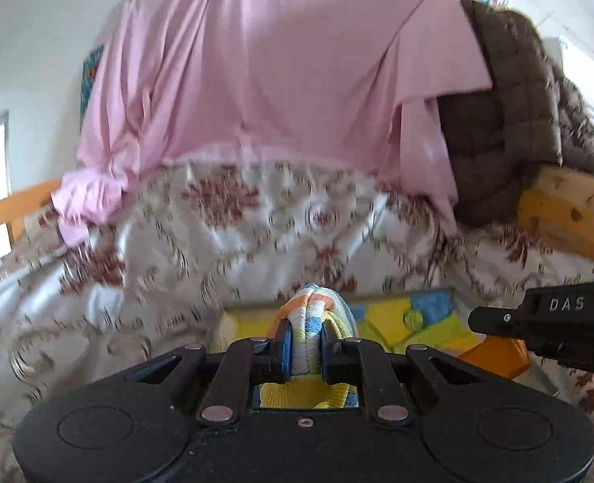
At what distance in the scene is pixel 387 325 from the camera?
37.8cm

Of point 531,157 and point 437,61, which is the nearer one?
point 531,157

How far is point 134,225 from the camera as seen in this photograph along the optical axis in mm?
476

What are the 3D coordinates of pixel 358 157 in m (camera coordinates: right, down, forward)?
(0.185, -0.257, 0.870)

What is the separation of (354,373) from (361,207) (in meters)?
0.467

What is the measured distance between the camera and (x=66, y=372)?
21.3 cm

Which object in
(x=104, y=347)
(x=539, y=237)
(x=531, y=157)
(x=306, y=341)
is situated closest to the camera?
(x=306, y=341)

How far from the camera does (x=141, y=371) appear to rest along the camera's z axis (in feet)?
0.241

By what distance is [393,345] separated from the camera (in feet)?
1.133

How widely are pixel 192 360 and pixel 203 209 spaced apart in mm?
473

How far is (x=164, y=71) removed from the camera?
0.773 metres

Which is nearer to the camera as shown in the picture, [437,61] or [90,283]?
[90,283]

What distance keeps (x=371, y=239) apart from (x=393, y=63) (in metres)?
0.641

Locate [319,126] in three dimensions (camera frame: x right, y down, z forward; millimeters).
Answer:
(65, -348, 860)

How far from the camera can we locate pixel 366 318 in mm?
391

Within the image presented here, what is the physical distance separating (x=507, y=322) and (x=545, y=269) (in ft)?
1.127

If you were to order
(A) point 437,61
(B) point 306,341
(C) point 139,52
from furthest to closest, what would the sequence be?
(C) point 139,52, (A) point 437,61, (B) point 306,341

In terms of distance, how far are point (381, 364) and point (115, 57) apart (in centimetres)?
115.3

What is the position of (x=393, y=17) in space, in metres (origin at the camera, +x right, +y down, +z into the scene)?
(0.322, -0.775, 0.776)

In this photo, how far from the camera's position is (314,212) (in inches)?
21.46

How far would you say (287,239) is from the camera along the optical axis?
19.54 inches

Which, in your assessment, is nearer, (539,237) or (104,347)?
(104,347)

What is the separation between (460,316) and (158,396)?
424mm
